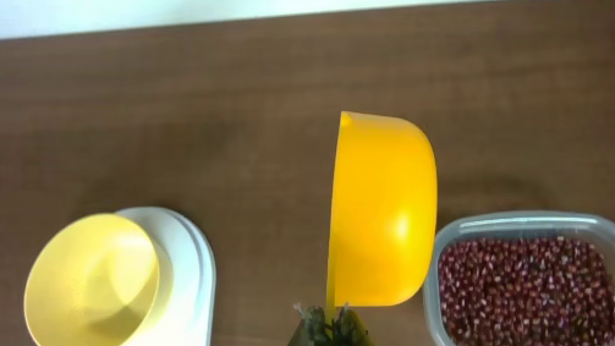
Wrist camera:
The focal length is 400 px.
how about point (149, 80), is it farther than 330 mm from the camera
Yes
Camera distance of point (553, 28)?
Close to 442 mm.
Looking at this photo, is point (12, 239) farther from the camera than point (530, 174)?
Yes
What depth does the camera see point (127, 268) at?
The camera is 382 mm from point (127, 268).
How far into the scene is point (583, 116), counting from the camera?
Around 396 mm.
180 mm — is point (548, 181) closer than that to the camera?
No
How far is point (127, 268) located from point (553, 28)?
525 mm or so.
